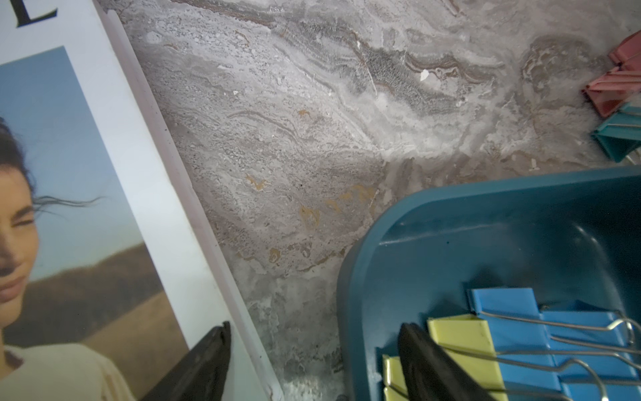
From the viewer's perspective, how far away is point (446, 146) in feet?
0.587

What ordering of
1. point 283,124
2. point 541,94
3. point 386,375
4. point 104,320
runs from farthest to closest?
point 541,94
point 283,124
point 386,375
point 104,320

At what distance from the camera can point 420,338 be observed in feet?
0.260

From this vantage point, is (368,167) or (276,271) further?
(368,167)

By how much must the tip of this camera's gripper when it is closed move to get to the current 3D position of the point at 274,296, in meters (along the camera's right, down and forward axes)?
(-0.026, 0.005, 0.042)

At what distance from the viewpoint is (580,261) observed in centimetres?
17.2

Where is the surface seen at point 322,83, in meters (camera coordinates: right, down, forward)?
(0.005, -0.084, 0.172)

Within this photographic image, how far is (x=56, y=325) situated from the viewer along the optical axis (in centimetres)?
8.6

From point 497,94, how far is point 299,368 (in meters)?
0.256

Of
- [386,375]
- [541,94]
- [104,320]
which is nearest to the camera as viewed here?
[104,320]

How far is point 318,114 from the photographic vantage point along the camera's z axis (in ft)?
0.546

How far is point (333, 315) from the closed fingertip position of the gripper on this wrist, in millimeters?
49

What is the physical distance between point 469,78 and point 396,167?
0.365 feet

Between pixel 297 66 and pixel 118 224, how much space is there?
14.7 cm

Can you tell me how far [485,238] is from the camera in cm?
16.5

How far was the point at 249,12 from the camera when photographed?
17.4 centimetres

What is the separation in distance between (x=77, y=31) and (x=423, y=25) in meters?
0.241

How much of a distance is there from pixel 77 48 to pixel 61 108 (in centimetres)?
3.1

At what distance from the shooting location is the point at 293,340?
0.134m

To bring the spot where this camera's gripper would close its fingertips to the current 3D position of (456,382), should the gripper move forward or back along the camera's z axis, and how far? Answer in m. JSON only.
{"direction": "back", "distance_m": 0.034}

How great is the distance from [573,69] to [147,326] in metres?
0.384

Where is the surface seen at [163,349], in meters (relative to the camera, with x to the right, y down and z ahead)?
(-0.060, 0.055, 0.088)

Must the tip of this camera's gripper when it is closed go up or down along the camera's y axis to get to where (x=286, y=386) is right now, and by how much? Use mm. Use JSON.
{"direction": "down", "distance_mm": 50}

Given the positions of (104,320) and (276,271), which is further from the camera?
(276,271)

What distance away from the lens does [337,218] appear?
0.153 m

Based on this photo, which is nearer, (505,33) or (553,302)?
(553,302)

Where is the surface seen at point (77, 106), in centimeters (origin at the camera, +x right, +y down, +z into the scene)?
(-10.9, -4.0, 10.2)
